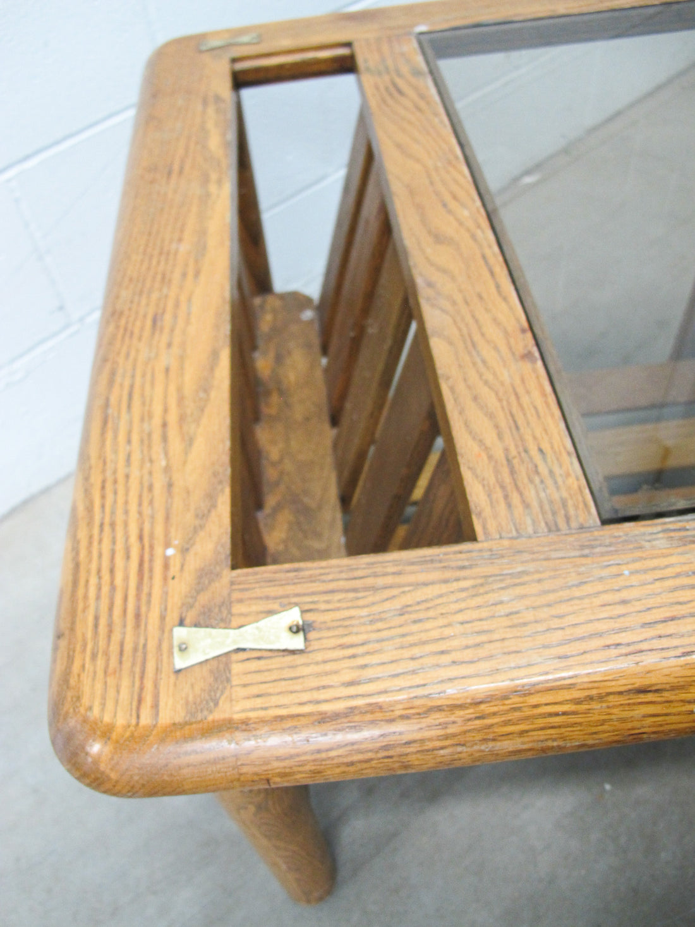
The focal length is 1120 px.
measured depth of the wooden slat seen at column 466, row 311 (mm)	640
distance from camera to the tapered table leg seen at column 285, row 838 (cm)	78.8
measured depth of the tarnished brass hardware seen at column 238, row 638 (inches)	20.5
